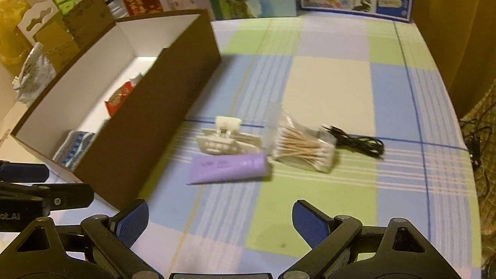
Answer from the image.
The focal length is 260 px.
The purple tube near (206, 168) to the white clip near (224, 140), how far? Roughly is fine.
Best guess: 4 centimetres.
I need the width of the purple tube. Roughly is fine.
It measures about 3 centimetres.
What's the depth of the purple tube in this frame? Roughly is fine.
It's about 33 centimetres away.
